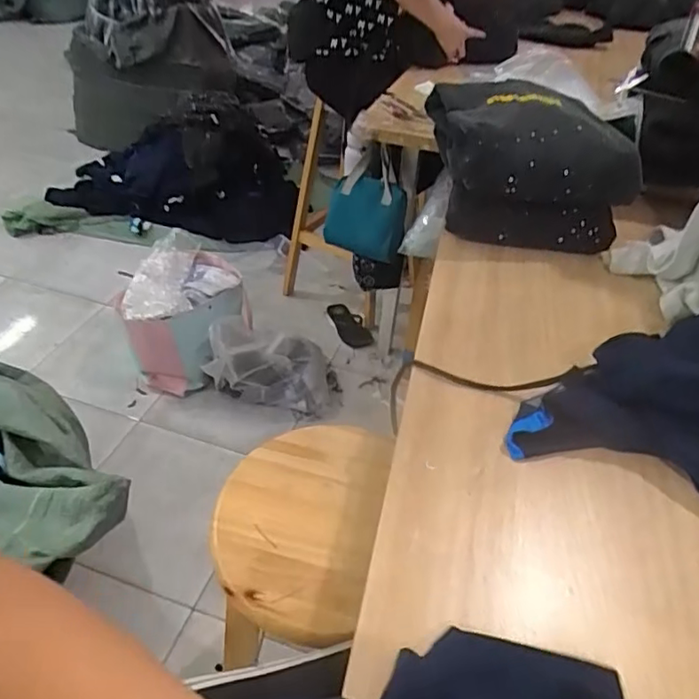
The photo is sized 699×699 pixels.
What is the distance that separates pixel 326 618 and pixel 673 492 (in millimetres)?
375

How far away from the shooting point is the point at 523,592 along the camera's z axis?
0.489 metres

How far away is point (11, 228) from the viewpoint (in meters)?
2.283

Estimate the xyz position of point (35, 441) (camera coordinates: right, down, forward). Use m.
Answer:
(-0.606, 0.177, 1.120)

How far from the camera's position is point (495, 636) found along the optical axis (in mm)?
459

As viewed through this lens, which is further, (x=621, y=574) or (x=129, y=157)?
(x=129, y=157)

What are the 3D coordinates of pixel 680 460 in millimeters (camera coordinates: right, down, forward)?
(338, 114, 591)

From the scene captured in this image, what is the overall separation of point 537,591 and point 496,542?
52mm

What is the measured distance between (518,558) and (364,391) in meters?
1.222

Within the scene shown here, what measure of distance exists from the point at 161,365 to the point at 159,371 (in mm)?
30

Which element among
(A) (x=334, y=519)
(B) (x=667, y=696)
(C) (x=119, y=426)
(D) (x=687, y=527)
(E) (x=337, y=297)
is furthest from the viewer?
(E) (x=337, y=297)

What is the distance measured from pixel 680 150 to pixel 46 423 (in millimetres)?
1277

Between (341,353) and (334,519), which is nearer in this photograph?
(334,519)

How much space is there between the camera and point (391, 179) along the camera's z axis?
4.291 feet

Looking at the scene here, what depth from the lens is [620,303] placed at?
783mm

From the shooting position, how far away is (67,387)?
5.673ft

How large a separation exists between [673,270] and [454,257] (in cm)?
30.7

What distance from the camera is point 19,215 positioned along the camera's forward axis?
2.314 m

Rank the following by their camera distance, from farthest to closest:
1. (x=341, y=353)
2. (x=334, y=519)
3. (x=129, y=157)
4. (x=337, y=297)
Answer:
(x=129, y=157) > (x=337, y=297) > (x=341, y=353) > (x=334, y=519)

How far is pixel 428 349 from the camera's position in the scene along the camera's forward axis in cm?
72.4

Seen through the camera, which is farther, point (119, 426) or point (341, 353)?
point (341, 353)

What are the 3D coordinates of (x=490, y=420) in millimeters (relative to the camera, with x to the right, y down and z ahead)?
(152, 77, 628)

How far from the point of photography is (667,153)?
0.979 metres
